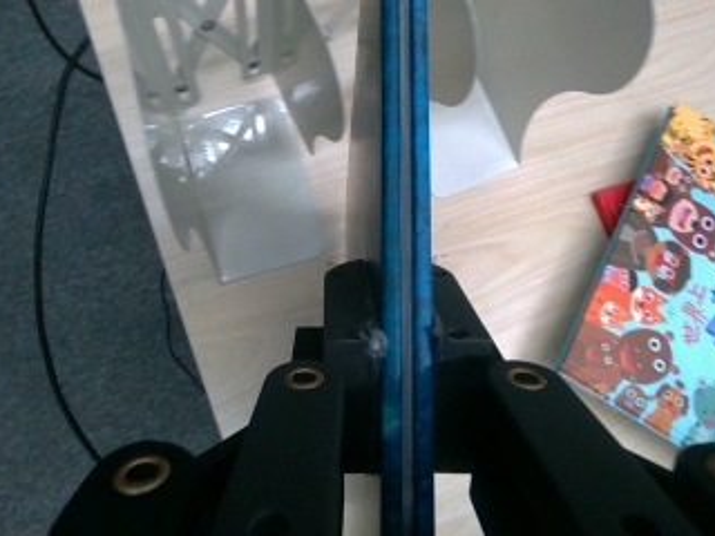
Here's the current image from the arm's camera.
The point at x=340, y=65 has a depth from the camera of 40.7 centimetres.
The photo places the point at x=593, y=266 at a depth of 42.0 centimetres.
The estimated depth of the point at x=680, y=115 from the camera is 42.4 centimetres.
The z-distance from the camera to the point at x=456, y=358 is 7.9 centimetres.
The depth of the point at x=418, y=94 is 8.5 centimetres.
